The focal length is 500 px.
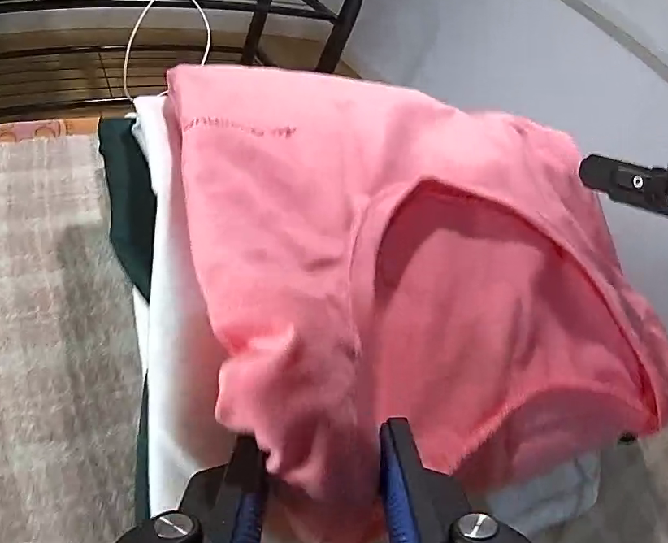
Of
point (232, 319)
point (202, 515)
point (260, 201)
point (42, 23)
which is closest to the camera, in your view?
point (202, 515)

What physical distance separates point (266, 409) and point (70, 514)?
8.5 centimetres

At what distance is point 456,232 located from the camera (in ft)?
0.574

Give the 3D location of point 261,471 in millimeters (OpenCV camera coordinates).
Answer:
(-15, 40, 95)

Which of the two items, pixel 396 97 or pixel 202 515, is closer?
pixel 202 515

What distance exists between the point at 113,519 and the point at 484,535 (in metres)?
0.114

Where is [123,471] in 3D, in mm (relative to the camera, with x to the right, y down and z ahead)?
(-68, 63, 141)

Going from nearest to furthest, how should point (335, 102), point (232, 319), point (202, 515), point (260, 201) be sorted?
point (202, 515) < point (232, 319) < point (260, 201) < point (335, 102)

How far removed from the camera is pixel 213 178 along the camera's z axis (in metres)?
0.134

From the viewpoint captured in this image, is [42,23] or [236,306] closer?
[236,306]

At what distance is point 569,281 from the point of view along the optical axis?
0.624 ft

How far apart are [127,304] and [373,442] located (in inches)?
4.77

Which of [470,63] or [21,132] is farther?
[470,63]

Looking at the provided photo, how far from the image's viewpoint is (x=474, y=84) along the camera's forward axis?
3.353 feet

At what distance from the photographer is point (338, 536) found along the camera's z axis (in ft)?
0.329

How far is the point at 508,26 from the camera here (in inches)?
35.91

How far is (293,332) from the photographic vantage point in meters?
0.102

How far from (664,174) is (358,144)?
0.138 meters

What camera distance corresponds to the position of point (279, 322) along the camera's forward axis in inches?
4.10

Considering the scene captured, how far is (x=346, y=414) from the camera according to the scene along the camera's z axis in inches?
4.02

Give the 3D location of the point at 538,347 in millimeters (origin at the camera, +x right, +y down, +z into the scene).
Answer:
(73, 26, 167)

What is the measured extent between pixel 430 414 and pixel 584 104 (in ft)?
2.896

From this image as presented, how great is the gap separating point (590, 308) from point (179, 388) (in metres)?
0.164
